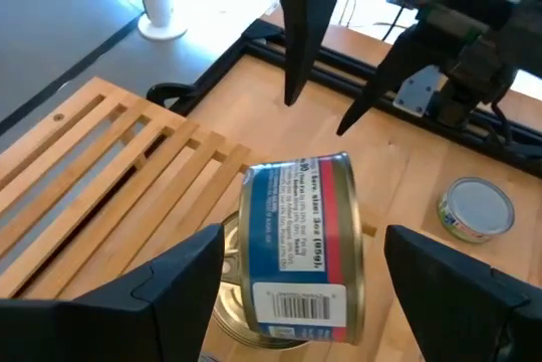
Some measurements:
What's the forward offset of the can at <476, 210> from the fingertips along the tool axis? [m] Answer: Roughly 0.296 metres.
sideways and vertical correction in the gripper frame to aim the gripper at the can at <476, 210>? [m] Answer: 0.266 metres right, 0.124 metres down.
